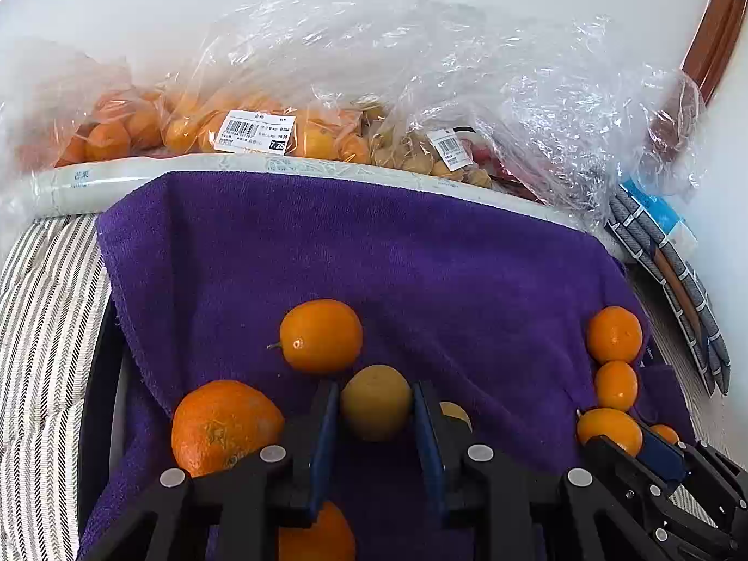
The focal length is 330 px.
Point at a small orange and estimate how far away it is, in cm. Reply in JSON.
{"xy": [319, 336], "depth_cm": 12.4}
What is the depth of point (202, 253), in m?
0.150
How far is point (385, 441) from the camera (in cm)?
11.8
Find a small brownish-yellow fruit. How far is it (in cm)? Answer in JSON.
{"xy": [375, 403], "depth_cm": 11.1}
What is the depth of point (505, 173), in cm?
27.0
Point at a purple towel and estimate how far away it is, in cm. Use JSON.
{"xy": [380, 253], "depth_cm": 18.8}
